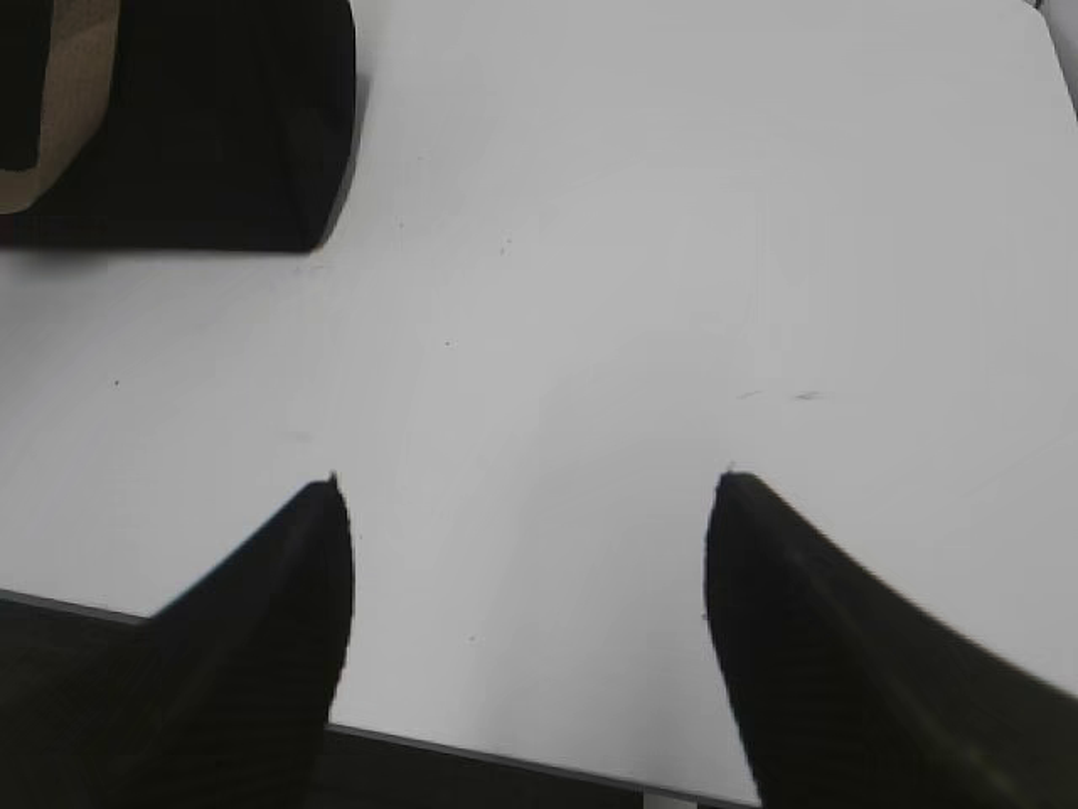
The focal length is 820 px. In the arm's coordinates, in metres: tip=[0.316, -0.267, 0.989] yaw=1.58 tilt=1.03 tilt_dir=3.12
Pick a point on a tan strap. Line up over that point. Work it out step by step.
Tan strap: pixel (59, 93)
Spot straight below the gripper: (504, 788)
Error right in the picture: about -0.186 m
Error up in the picture: about 0.247 m
Picture right, in the arm's axes = (cos(yaw), sin(yaw)) = (cos(1.58), sin(1.58)) = (-0.009, 1.000)
Picture up, in the arm's axes = (-sin(yaw), cos(yaw)) = (-1.000, -0.009)
Move = error right * picture right + error up * picture up = -0.186 * (-0.009, 1.000) + 0.247 * (-1.000, -0.009) = (-0.245, -0.188) m
New position = tip + move = (0.316, -0.267) + (-0.245, -0.188) = (0.071, -0.455) m
Length of the move = sqrt((-0.245)^2 + (-0.188)^2) = 0.309 m
Already lined up (within 0.02 m)? 0.309 >= 0.02, so no
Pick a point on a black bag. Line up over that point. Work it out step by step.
Black bag: pixel (221, 127)
Spot straight below the gripper: (504, 788)
Error right in the picture: about -0.129 m
Error up in the picture: about 0.257 m
Picture right, in the arm's axes = (cos(yaw), sin(yaw)) = (cos(1.58), sin(1.58)) = (-0.009, 1.000)
Picture up, in the arm's axes = (-sin(yaw), cos(yaw)) = (-1.000, -0.009)
Move = error right * picture right + error up * picture up = -0.129 * (-0.009, 1.000) + 0.257 * (-1.000, -0.009) = (-0.256, -0.131) m
New position = tip + move = (0.316, -0.267) + (-0.256, -0.131) = (0.060, -0.398) m
Length of the move = sqrt((-0.256)^2 + (-0.131)^2) = 0.288 m
Already lined up (within 0.02 m)? 0.288 >= 0.02, so no
